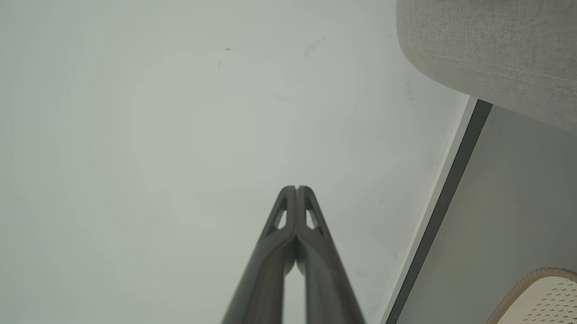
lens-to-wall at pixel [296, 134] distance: 24 inches
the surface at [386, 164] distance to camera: 25 inches
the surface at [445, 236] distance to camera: 28 inches
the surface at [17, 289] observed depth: 32 inches
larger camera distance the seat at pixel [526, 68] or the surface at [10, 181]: The surface at [10, 181]
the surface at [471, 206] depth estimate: 25 inches
